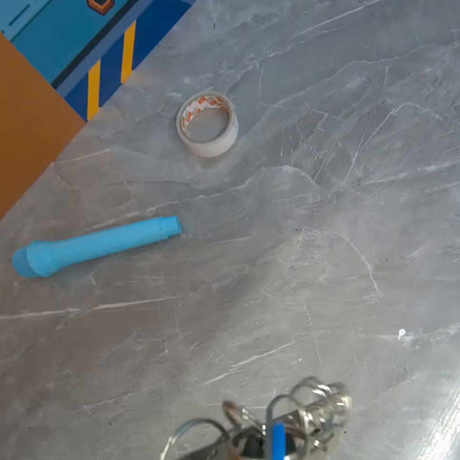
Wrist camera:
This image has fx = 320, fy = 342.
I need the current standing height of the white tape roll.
around 2 cm
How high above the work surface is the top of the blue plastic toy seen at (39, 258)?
around 5 cm
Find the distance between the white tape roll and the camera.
around 50 cm
